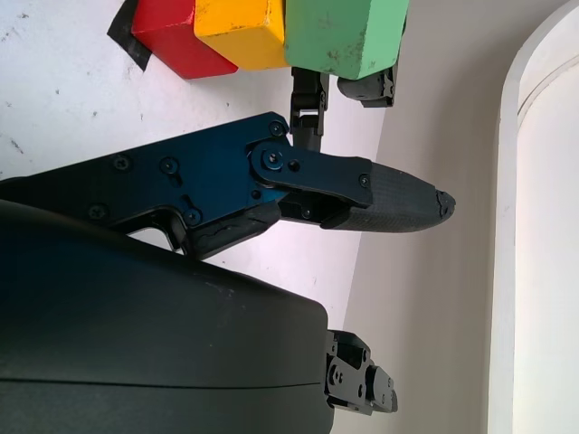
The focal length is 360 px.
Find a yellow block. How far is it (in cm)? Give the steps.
Pixel: (242, 29)
Opposite edges: (195, 34), (283, 34)
Size in the image = 283 - 195 = 88 px
True size ≈ 4.9 cm
Distance from the camera = focal length * true size / size in the image = 360 * 4.9 / 88 = 20.0 cm
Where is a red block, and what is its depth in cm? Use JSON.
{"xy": [164, 22], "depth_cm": 20.1}
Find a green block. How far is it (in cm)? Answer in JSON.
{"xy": [342, 38], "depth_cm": 18.5}
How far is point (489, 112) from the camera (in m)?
1.004
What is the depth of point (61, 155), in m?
0.184
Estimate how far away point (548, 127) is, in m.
0.947
